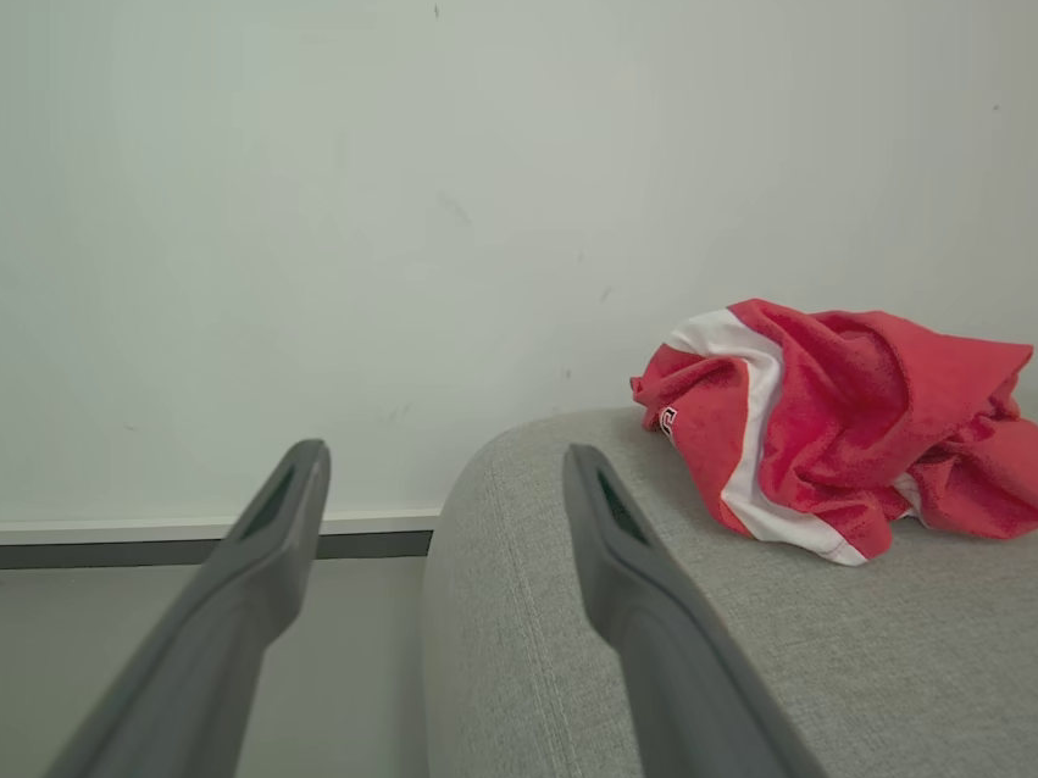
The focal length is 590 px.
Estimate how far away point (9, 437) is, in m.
0.643
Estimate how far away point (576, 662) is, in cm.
24.5
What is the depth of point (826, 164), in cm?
57.2
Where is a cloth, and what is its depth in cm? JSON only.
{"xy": [837, 413], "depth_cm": 26.9}
